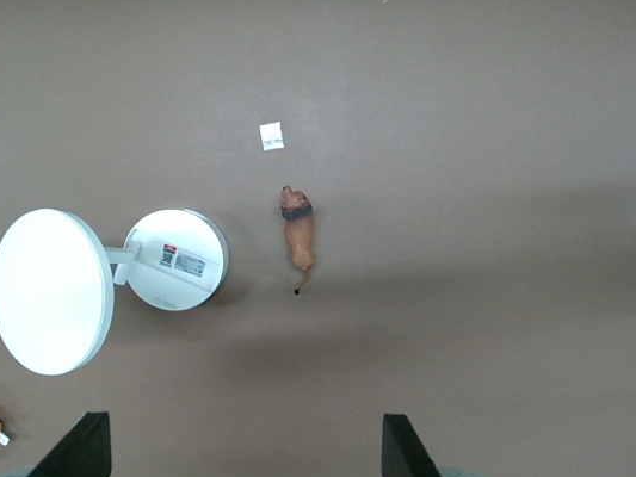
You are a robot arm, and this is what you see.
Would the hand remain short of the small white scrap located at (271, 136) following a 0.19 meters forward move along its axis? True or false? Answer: true
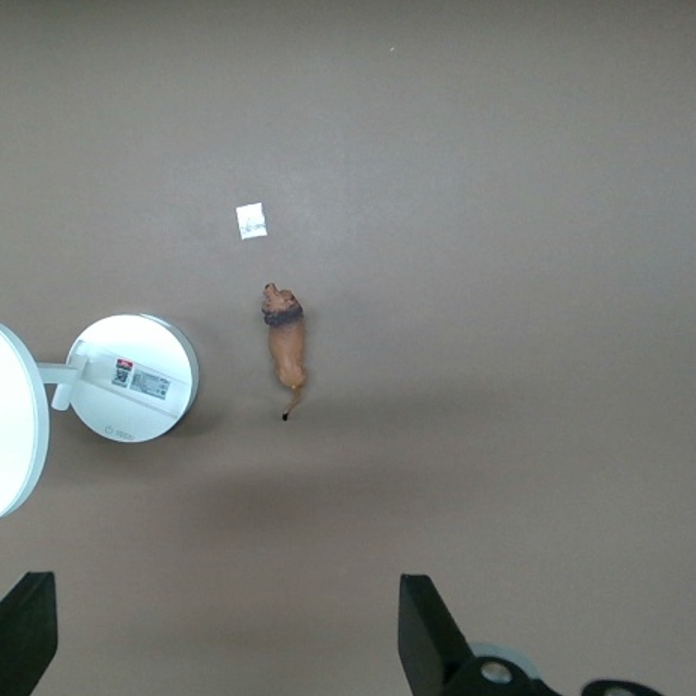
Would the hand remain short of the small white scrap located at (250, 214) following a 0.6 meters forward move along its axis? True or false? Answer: false
